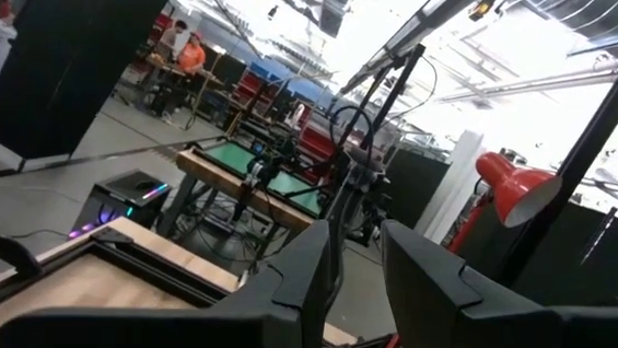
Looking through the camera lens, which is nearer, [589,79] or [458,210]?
[589,79]

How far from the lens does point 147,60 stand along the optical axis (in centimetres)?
564.6

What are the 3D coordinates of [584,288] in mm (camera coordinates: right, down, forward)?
(1776, 737, 2167)

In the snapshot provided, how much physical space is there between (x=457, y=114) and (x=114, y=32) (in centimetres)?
438.4

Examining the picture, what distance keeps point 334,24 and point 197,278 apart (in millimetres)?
5100

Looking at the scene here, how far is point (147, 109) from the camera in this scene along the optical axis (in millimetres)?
5816

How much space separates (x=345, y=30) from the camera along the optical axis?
5284 mm

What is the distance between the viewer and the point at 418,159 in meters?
5.14

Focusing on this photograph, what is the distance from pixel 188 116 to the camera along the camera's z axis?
6.08m

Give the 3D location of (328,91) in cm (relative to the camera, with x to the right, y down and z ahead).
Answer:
(30.8, -126.4, 543.4)

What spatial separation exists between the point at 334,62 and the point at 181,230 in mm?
3846

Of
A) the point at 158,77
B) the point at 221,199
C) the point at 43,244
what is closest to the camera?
the point at 43,244

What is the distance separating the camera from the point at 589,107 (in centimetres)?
347.9

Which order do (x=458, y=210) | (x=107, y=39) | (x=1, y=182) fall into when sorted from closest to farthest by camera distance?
1. (x=1, y=182)
2. (x=107, y=39)
3. (x=458, y=210)

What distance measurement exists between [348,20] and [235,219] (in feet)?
11.77

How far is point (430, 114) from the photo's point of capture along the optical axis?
5232 millimetres

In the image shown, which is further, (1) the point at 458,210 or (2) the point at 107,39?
(1) the point at 458,210

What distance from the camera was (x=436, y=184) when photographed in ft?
16.78

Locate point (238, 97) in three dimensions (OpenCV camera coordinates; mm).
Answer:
(-1108, -1212, 5723)

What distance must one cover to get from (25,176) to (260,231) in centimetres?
179.8

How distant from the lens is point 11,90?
266.9cm

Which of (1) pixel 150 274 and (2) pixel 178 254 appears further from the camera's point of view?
(2) pixel 178 254

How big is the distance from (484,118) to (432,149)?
2.749 ft
